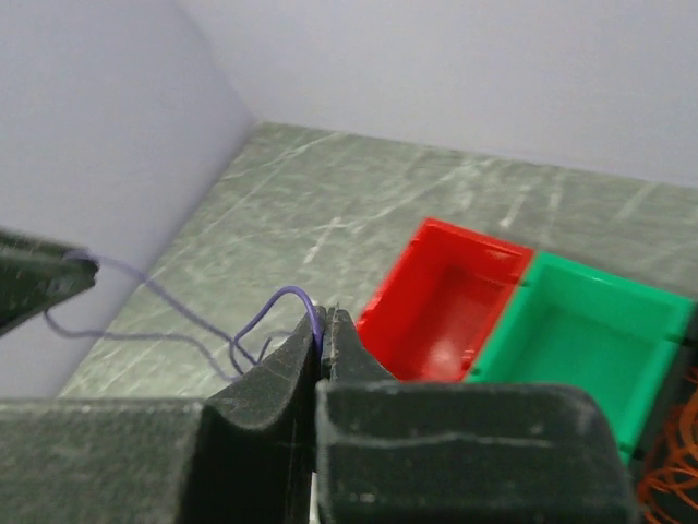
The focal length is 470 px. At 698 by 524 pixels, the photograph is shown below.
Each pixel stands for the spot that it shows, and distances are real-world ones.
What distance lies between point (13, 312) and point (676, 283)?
0.503 metres

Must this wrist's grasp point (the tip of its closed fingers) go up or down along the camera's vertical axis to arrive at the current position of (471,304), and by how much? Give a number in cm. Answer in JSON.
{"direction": "down", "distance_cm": 2.7}

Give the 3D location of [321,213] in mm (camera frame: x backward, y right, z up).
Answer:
(-676, -40, 69)

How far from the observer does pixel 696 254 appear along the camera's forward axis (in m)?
0.441

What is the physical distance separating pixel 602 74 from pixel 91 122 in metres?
0.647

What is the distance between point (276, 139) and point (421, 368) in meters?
0.497

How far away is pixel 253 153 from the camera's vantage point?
2.698 feet

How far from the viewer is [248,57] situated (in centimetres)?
73.2

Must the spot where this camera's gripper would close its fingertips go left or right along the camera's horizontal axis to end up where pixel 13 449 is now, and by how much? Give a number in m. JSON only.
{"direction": "left", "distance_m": 0.017}

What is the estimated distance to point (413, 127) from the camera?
648mm

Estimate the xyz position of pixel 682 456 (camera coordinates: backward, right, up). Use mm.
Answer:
(-362, 256, -150)

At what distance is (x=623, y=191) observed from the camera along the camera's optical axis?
19.84 inches

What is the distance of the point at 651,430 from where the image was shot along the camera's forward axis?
1.048 feet

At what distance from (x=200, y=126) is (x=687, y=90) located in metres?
0.682

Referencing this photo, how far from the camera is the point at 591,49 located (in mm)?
418

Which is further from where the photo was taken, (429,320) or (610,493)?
(429,320)

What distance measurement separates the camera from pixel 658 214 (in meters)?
0.475

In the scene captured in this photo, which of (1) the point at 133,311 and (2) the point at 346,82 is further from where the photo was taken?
(1) the point at 133,311

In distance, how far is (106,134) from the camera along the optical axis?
68.9cm

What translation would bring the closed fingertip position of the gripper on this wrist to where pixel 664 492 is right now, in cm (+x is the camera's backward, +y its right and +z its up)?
(-20.8, 24.6, -15.7)

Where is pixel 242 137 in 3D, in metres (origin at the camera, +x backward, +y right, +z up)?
(-0.877, -0.198, 0.232)

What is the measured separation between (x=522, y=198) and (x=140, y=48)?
0.583 m

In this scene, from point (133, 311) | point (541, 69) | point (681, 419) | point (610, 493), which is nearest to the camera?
point (610, 493)

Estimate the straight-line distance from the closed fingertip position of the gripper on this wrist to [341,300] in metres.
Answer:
0.433

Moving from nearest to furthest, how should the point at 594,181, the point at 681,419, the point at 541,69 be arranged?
the point at 681,419, the point at 541,69, the point at 594,181

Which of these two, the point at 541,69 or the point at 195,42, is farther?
the point at 195,42

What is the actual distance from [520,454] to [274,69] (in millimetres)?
765
